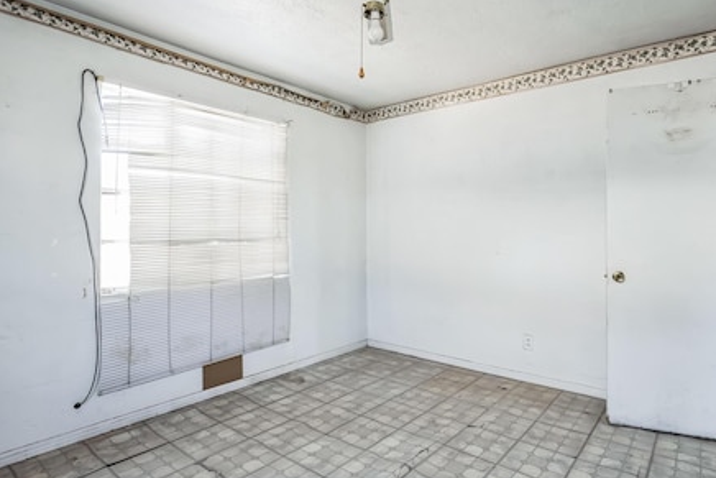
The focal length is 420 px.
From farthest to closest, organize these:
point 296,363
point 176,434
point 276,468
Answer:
1. point 296,363
2. point 176,434
3. point 276,468

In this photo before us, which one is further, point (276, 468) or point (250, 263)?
point (250, 263)

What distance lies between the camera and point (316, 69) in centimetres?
349

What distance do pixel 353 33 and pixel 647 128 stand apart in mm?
2022

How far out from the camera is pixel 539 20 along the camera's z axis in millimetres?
2604

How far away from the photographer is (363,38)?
2885 mm

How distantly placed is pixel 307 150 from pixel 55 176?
2064 mm

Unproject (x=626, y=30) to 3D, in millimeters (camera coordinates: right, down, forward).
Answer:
(1801, -1391, 2712)

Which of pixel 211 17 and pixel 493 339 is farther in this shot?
pixel 493 339

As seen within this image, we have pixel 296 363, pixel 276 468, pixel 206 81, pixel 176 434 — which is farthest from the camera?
pixel 296 363

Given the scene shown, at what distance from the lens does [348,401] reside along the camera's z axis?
127 inches

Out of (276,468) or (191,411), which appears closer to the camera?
(276,468)

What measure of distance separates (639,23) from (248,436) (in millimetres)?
3679

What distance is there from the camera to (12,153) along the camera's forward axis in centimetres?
246

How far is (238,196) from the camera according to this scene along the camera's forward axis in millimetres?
3502

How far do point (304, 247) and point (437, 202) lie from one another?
4.53 ft

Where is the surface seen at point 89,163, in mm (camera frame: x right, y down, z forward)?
(-1680, -472, 2719)

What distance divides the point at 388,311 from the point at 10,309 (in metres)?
3.13

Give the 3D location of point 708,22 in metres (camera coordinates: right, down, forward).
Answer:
(2.25, -1.39, 2.58)

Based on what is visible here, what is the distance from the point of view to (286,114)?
3.90m

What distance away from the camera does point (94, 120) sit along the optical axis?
275cm

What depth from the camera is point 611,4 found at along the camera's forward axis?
2.39m

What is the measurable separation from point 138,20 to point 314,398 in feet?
9.56
